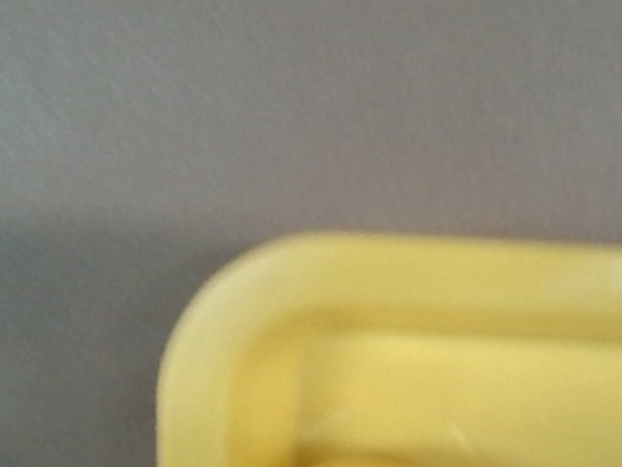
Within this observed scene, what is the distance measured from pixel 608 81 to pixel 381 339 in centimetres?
7.6

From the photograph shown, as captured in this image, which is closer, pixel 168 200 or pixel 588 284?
pixel 588 284

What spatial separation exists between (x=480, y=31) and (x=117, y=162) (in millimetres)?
87

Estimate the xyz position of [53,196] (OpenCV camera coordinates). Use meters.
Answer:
(-0.059, -0.008, 0.192)

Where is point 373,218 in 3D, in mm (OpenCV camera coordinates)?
(14, -3, 180)

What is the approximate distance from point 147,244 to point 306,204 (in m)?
0.039

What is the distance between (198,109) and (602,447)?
12.1cm

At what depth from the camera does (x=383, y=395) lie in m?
0.179

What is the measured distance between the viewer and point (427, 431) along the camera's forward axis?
0.580 feet

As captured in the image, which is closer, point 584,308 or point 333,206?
point 584,308

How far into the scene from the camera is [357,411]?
0.180 m

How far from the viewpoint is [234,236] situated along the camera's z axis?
0.186m

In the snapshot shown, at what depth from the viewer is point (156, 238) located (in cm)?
18.8

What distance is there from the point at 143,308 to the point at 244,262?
36 mm

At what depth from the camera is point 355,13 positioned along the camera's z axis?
0.180 meters

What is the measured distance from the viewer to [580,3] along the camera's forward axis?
172 mm

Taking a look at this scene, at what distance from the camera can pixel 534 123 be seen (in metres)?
0.173

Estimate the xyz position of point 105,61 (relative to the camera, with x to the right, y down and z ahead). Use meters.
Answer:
(-0.046, -0.039, 0.191)

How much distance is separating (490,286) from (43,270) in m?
0.105

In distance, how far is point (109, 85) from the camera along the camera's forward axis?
19.1cm
